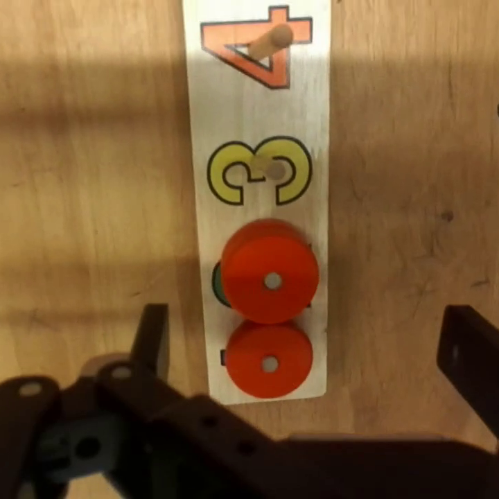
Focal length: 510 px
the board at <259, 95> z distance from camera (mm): 202
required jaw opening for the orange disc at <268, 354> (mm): 37
